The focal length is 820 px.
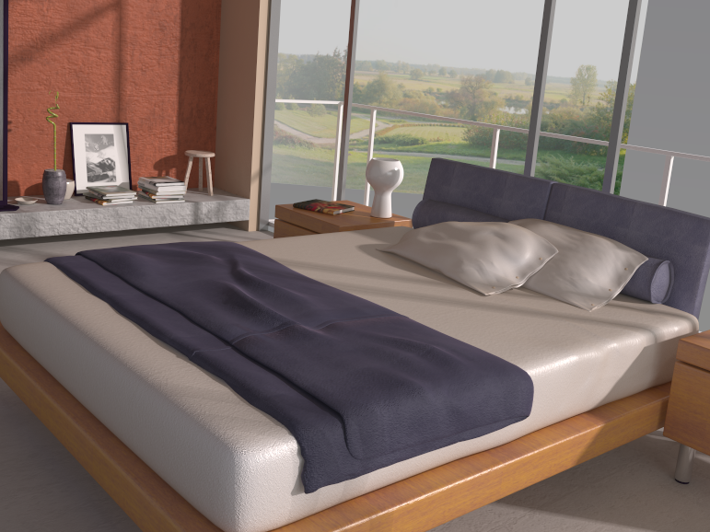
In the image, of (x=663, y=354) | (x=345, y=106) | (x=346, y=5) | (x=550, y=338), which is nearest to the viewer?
(x=550, y=338)

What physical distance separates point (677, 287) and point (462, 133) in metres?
20.3

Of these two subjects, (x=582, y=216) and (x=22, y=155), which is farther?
(x=22, y=155)

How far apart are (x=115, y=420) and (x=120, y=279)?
0.85 metres

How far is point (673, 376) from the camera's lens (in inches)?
119

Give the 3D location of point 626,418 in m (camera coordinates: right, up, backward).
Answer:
(0.98, -0.55, -2.95)

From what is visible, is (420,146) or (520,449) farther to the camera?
(420,146)

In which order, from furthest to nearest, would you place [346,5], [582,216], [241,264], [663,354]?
[346,5], [582,216], [241,264], [663,354]

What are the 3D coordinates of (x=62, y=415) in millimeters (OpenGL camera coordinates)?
(-937, -478, -2649)

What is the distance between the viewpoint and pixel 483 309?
3.15 metres

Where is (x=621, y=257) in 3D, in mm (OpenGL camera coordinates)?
(1131, 38, -3454)

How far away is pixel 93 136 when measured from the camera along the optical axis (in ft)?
20.6

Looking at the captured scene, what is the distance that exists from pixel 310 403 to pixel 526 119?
2210 centimetres

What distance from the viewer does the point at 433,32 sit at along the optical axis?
22597mm

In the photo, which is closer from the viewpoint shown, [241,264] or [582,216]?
[241,264]

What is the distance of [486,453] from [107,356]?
120 cm

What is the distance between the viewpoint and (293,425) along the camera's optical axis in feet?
6.76

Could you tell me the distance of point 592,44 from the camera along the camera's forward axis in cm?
2268

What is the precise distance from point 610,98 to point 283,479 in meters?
22.9

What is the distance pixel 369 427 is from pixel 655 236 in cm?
197

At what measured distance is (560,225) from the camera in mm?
3775

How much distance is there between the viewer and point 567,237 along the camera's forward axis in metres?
3.63

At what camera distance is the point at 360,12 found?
22.5 meters
